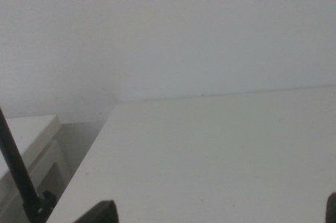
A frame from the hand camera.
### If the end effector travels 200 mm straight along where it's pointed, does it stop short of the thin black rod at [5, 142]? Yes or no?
yes

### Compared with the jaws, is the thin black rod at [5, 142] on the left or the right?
left

